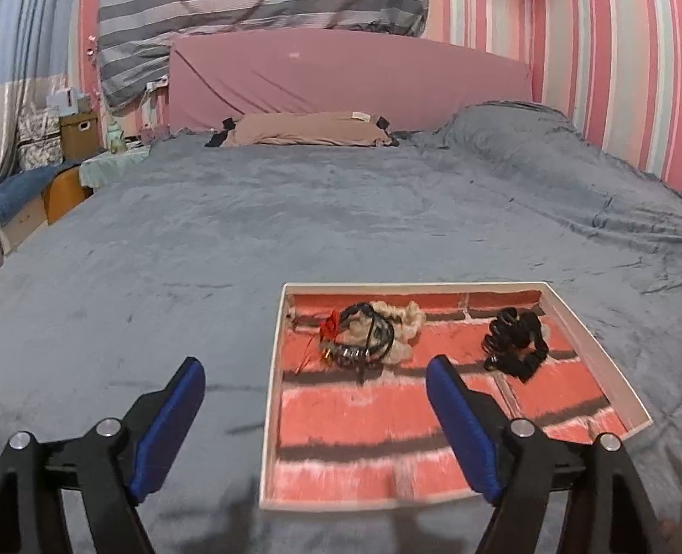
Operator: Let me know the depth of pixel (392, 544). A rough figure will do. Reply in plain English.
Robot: Pixel (392, 544) lies at roughly 0.16 metres from the camera.
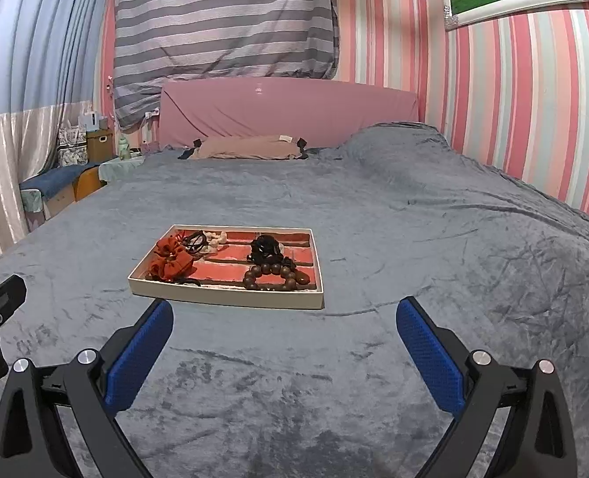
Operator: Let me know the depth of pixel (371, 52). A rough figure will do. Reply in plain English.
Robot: Pixel (371, 52) lies at roughly 1.71 metres from the camera.
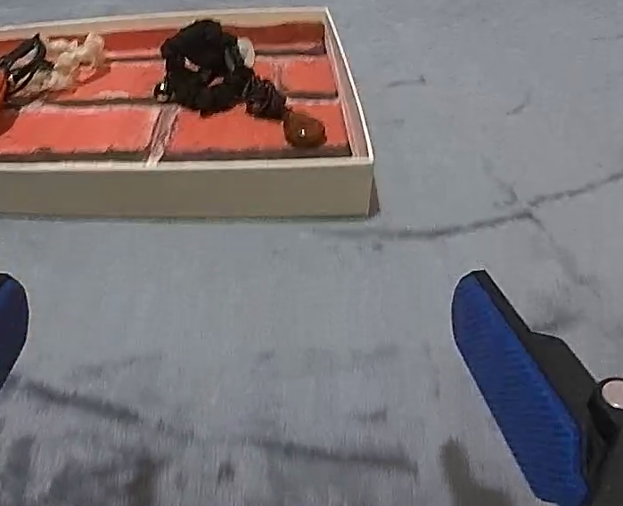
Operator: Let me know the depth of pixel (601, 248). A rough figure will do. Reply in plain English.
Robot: Pixel (601, 248) lies at roughly 0.26 metres from the camera.
